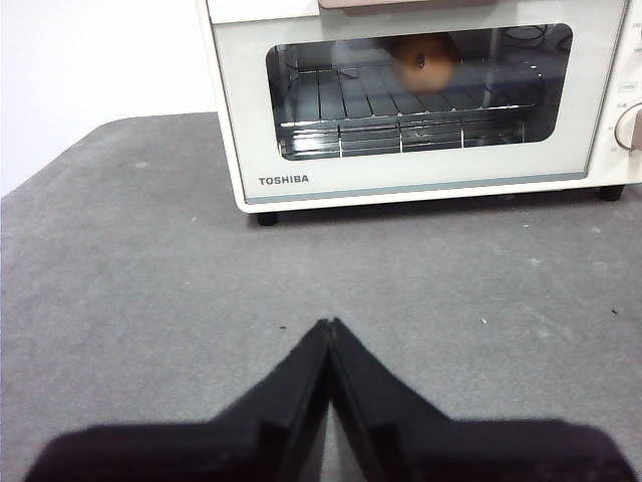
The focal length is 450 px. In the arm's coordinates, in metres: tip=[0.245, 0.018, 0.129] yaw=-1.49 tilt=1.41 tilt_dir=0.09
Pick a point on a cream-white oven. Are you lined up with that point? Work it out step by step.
Cream-white oven: pixel (420, 187)
Where the gripper would land if lowered straight down: below the image
Offset right in the image ≈ 0.074 m
Offset up in the image ≈ 0.270 m
Image right, in the arm's axes = (cos(yaw), sin(yaw)) = (cos(-1.49), sin(-1.49)) = (0.081, -0.997)
Image up, in the arm's axes = (-sin(yaw), cos(yaw)) = (0.997, 0.081)
Move = offset right * image right + offset up * image up = 0.074 * (0.081, -0.997) + 0.270 * (0.997, 0.081) = (0.275, -0.052) m
Target = tip + move = (0.245, 0.018) + (0.275, -0.052) = (0.520, -0.034) m
Length of the move = sqrt(0.275^2 + (-0.052)^2) = 0.280 m
Lined up (within 0.02 m)? 0.280 >= 0.02, so no
